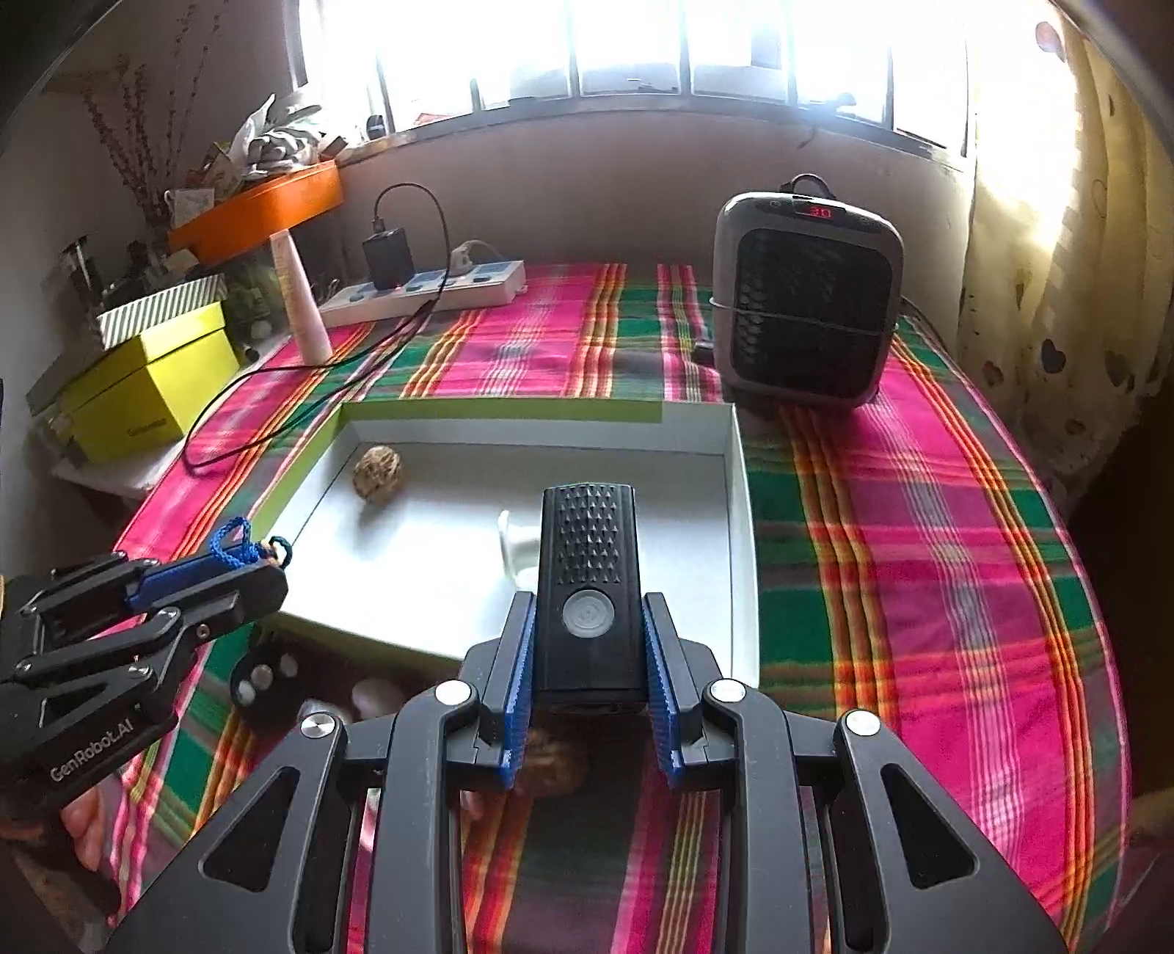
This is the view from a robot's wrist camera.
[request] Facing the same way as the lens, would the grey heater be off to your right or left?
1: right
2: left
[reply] 1
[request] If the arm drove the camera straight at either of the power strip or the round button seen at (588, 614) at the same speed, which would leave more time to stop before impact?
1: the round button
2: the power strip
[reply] 2
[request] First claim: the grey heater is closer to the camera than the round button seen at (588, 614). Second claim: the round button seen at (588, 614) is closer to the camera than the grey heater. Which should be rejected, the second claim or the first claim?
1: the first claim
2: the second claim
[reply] 1
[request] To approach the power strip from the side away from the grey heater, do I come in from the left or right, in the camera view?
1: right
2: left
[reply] 2
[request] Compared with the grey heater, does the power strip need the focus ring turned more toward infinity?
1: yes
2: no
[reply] 1
